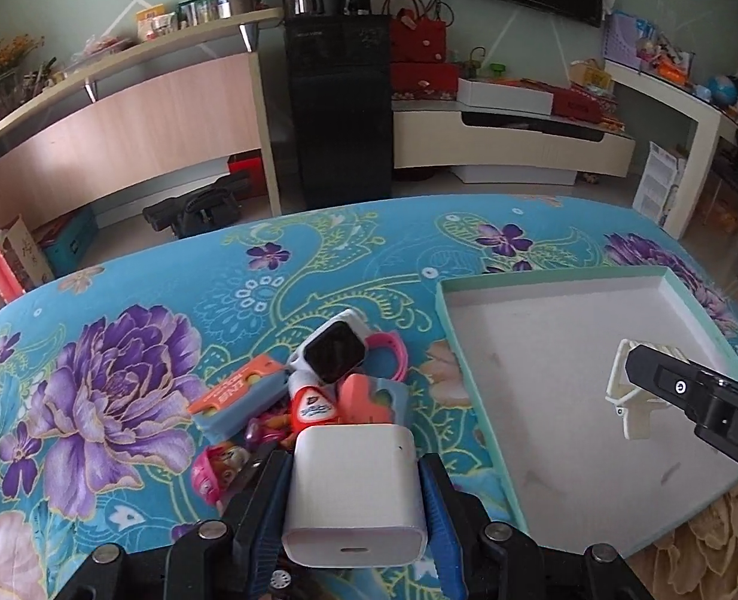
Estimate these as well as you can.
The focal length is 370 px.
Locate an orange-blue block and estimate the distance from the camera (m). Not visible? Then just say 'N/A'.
(237, 398), 0.22 m
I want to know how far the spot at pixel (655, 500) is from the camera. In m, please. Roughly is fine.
0.17
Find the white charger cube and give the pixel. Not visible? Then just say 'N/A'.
(354, 496)
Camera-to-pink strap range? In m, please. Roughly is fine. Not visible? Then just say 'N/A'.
0.25
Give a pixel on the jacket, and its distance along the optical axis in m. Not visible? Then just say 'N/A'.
N/A
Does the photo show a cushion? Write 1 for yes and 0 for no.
0
